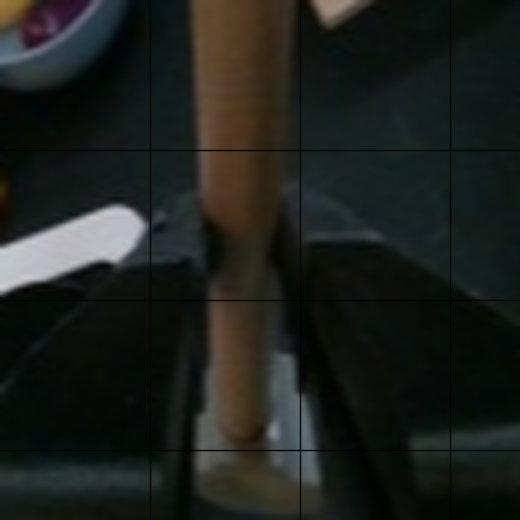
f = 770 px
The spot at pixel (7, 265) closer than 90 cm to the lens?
yes
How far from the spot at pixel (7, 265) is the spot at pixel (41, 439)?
32.5 cm
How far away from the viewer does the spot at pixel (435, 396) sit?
8.2 cm
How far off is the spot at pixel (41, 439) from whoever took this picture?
7.6 cm
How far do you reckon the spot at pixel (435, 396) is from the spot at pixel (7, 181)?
39.8 cm
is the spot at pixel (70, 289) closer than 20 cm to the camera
no
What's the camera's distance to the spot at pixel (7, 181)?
44.0 cm
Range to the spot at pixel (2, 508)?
7.2 cm
